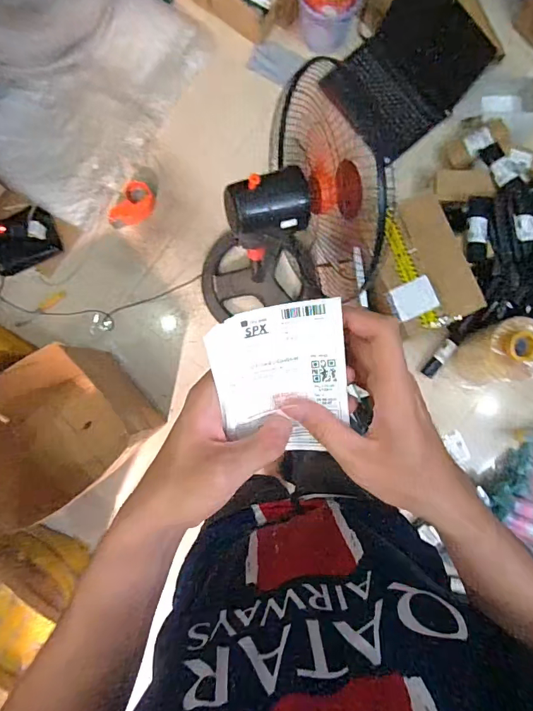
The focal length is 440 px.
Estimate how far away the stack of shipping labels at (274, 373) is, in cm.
30.5
